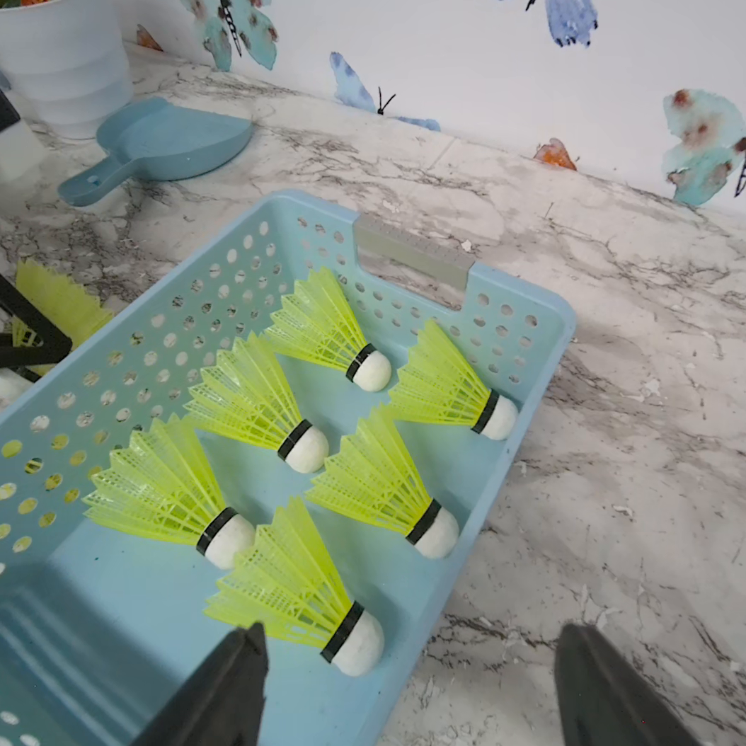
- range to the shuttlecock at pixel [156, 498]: 24.0 cm.
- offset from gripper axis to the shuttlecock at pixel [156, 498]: Left: 12.4 cm, down: 6.6 cm.
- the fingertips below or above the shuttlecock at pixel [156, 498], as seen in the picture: Below.
